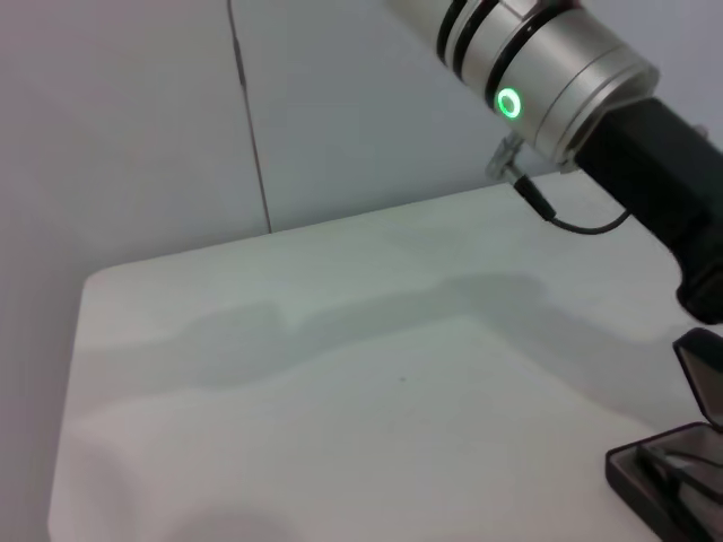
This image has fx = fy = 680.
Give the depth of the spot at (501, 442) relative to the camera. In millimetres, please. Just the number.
405
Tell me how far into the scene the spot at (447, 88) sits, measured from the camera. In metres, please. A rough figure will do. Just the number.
0.69
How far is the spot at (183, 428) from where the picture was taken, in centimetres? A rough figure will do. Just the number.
45
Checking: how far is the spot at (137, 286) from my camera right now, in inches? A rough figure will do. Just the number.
25
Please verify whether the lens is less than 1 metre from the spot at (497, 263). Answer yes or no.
Yes
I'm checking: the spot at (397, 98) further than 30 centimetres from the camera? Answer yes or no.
Yes
